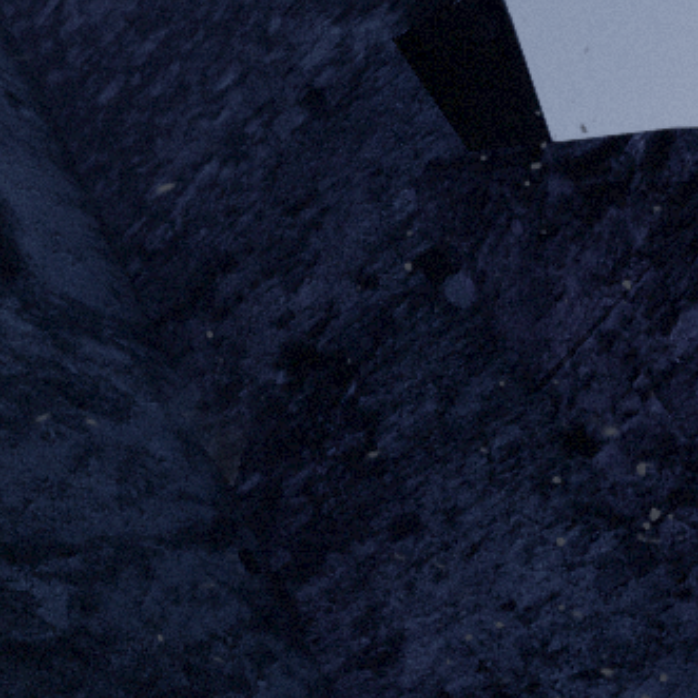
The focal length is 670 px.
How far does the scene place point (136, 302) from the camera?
16.9ft

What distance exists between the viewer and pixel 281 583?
161 inches

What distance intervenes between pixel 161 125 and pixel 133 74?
1.83 feet

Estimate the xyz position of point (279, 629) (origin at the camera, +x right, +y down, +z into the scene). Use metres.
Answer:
(-0.40, 1.62, 3.78)

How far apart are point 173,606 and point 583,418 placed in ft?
7.37

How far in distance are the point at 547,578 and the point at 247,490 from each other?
2.01 metres

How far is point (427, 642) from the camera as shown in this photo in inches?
139

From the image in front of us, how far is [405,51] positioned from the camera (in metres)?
4.79

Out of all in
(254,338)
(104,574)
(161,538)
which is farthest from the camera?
(254,338)

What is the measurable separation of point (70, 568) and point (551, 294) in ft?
8.36

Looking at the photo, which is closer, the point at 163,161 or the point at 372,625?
the point at 372,625

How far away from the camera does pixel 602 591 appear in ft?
10.3

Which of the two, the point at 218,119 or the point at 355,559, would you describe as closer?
the point at 355,559

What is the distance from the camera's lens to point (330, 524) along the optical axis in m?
4.03

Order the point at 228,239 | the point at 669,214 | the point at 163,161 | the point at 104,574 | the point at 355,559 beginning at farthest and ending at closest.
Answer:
the point at 163,161 > the point at 228,239 > the point at 355,559 > the point at 104,574 > the point at 669,214

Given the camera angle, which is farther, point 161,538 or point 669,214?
point 161,538

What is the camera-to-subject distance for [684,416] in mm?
2804

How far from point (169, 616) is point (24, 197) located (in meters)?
3.02

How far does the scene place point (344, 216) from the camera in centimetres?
454

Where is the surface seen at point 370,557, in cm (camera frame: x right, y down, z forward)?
(13, 123, 384)

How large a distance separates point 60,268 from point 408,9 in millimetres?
2707

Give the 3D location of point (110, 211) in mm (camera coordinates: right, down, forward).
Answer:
(-1704, -947, 5637)

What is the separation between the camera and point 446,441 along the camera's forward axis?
3.79 meters
